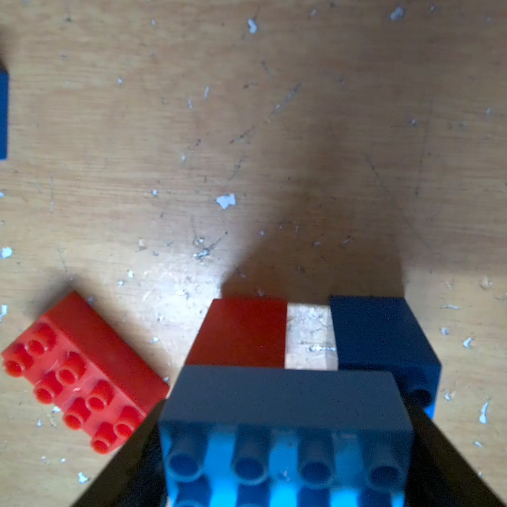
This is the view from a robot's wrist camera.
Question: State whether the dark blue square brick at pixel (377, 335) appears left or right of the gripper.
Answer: Right.

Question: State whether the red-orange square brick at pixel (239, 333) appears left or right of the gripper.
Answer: Left.

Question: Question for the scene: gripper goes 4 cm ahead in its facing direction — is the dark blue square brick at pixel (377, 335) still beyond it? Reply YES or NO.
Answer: NO.

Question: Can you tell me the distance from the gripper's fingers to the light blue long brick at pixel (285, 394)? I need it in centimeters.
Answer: 2.5 cm.

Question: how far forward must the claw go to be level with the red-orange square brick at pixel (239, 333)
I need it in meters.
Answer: 0.023 m.

